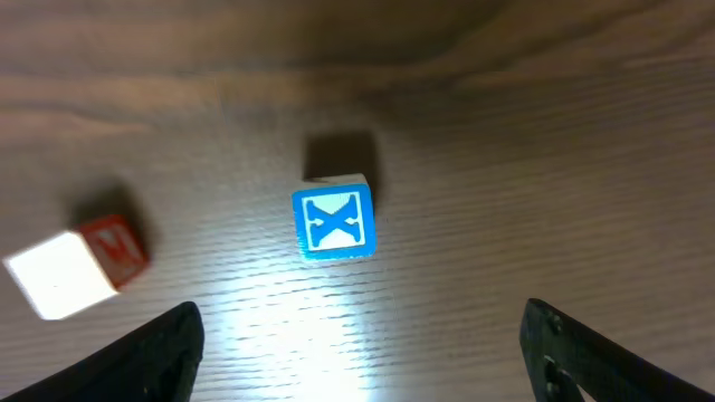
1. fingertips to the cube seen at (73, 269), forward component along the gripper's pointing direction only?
About 0.045 m.
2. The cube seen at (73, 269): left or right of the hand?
Left.
